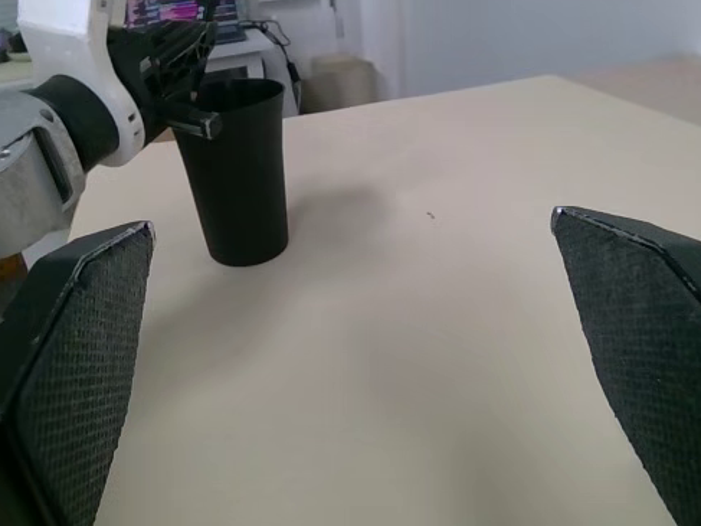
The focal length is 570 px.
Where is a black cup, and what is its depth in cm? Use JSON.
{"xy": [232, 216], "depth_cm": 36.9}
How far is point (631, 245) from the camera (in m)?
0.078
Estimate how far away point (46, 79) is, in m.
0.281
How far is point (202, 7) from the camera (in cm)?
35.6
